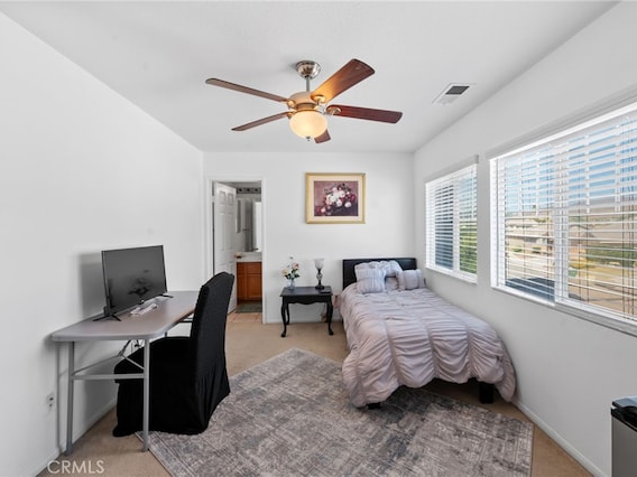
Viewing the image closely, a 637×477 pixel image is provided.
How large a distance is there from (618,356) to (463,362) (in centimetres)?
97

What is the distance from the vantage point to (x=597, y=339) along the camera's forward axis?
1.55m

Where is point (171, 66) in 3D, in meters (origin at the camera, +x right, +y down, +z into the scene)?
(-1.03, -1.22, 2.11)

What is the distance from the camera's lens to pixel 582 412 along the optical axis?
5.37 ft

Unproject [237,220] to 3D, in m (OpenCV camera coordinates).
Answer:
(-1.58, -0.37, 5.79)

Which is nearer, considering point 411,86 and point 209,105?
point 411,86

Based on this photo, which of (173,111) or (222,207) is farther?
(222,207)

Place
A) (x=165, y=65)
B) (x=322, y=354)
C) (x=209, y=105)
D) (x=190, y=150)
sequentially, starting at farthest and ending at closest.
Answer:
(x=190, y=150)
(x=322, y=354)
(x=209, y=105)
(x=165, y=65)

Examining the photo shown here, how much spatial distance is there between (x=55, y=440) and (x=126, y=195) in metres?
1.80

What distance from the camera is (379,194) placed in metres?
4.40

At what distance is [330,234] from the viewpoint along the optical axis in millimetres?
4394

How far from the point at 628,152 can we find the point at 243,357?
3.56 metres

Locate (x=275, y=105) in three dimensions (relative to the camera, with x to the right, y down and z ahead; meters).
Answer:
(-0.39, -1.24, 2.72)

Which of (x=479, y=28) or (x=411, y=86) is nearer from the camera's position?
(x=479, y=28)

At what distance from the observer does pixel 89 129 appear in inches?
87.0

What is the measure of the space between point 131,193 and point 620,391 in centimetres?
370

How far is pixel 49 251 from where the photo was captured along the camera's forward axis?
190 cm

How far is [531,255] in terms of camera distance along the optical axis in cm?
212

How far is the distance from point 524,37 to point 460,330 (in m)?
2.06

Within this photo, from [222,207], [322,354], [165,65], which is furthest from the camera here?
[222,207]

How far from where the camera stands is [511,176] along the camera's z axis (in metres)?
2.32

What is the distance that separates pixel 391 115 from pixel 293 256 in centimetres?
275

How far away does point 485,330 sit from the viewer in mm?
2293
